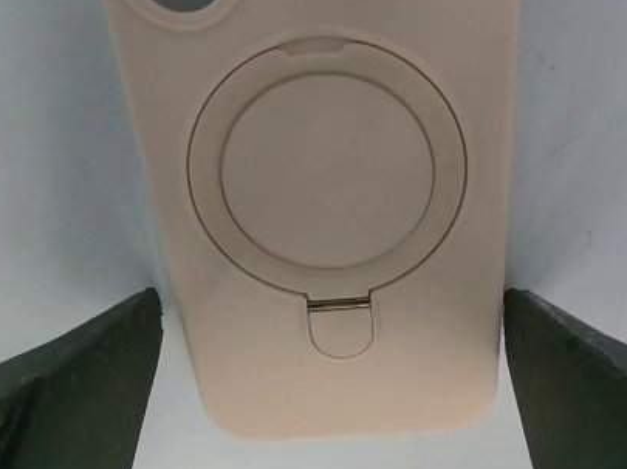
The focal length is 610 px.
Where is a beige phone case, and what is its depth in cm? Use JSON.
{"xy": [311, 13], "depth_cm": 11.2}
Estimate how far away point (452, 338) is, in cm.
14.6
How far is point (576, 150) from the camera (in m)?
0.131
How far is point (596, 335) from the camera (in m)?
0.112
